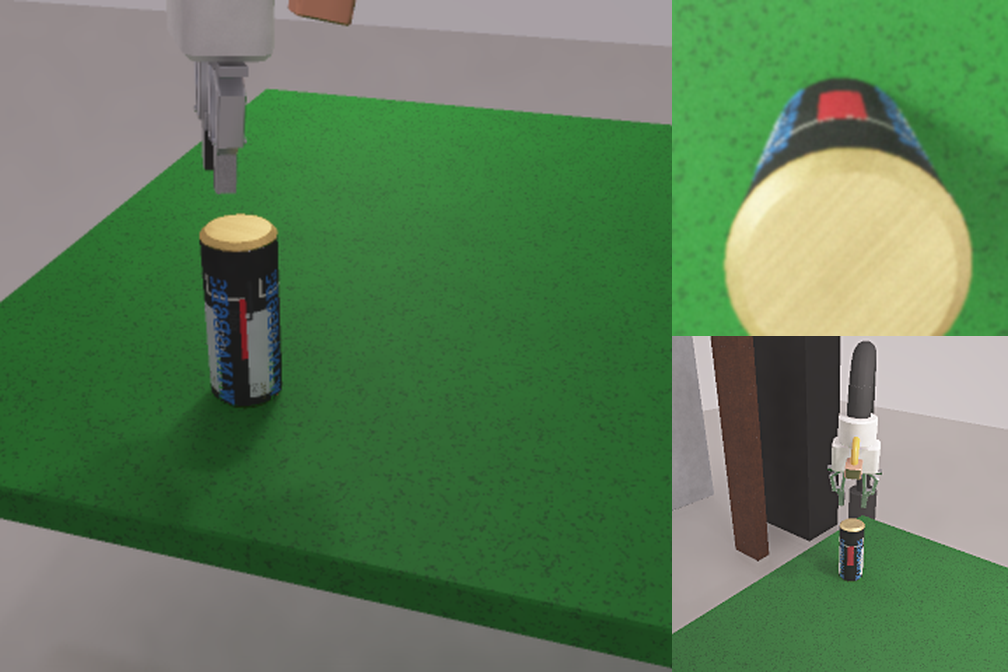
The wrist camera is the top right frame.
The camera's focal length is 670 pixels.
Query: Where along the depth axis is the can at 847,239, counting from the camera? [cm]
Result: 13.9
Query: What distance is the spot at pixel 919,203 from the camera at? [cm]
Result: 13.8
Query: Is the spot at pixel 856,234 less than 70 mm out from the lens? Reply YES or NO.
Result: NO
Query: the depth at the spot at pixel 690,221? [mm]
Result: 279
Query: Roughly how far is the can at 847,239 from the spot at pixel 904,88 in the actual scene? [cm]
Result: 13.7
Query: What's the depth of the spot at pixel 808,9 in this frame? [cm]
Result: 25.8
